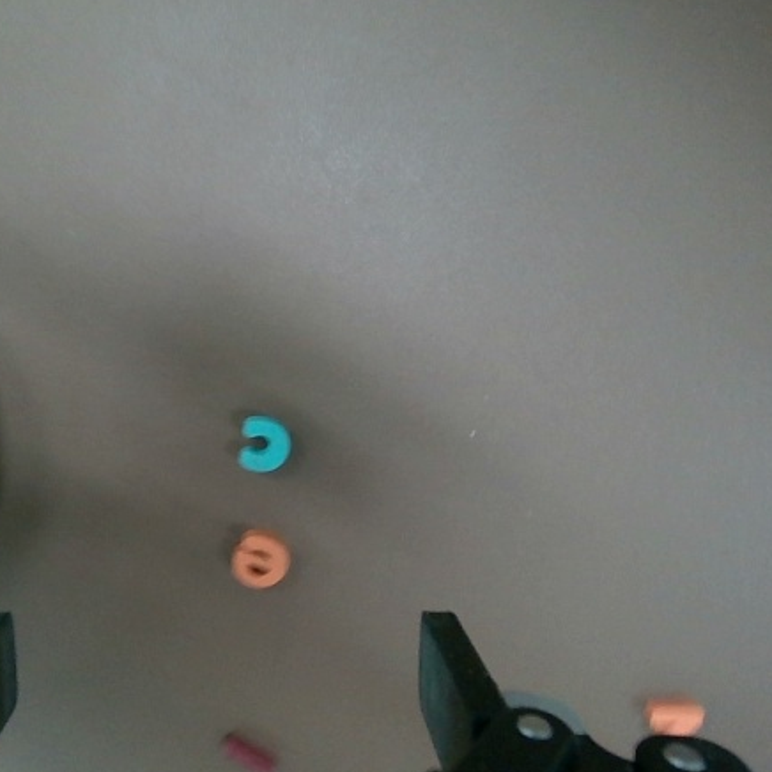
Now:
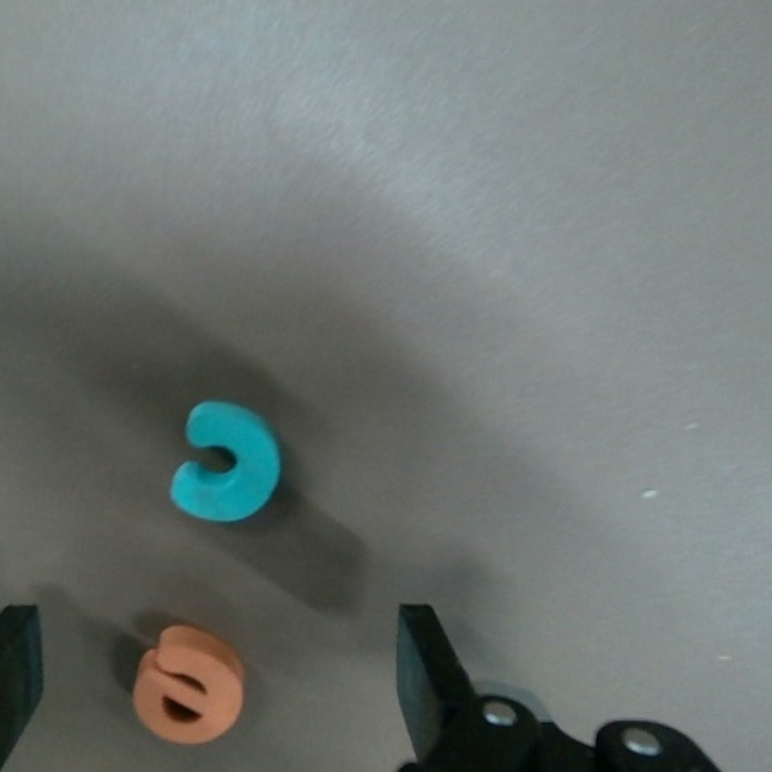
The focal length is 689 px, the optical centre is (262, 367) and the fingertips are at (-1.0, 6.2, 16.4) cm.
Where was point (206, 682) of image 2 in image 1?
[268, 554]
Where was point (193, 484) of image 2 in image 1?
[249, 455]
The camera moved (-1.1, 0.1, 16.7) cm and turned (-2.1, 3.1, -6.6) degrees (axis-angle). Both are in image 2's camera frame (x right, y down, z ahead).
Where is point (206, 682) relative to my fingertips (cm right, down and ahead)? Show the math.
Same point in image 1: (268, 554)
Lens distortion: small
With the camera's turn undone = (268, 554) rotated by (2.1, -3.1, 6.6) degrees = (211, 525)
Shift in y = 525 - 682 = -157 px
Pixels from centre = 525 - 367 = 158 px
Depth = (focal length * move down - pixels from centre * move ahead) / shift = (689 * 0.1 - 158 * 16.7) / (-157) = (68.9 - 2638.6) / (-157) = -2569.7 / (-157) = 16.4 cm
Right of the camera = (x - centre x) * depth / focal length = (206 - 262) * 16.4 / 689 = -1.3 cm
Down from the camera = (y - centre y) * depth / focal length = (682 - 367) * 16.4 / 689 = 7.5 cm
Offset = (right, down, depth) - fingertips = (-1.3, 7.5, 16.4) - (-1.0, 6.2, 16.4) = (-0.3, 1.3, 0.0) cm
Between the fingers? maybe
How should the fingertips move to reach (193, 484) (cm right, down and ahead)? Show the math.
Same point in image 1: (249, 455)
Lens distortion: small
With the camera's turn undone = (249, 455) rotated by (2.1, -3.1, 6.6) degrees = (203, 425)
Shift in y = 425 - 484 = -59 px
Pixels from centre = 425 - 367 = 58 px
Depth = (focal length * move down - pixels from centre * move ahead) / shift = (689 * 0.1 - 58 * 16.7) / (-59) = (68.9 - 968.6) / (-59) = -899.7 / (-59) = 15.2 cm
Right of the camera = (x - centre x) * depth / focal length = (193 - 262) * 15.2 / 689 = -1.5 cm
Down from the camera = (y - centre y) * depth / focal length = (484 - 367) * 15.2 / 689 = 2.6 cm
Offset = (right, down, depth) - fingertips = (-1.5, 2.6, 15.2) - (-1.0, 6.2, 16.4) = (-0.5, -3.6, -1.2) cm
Between the fingers? no
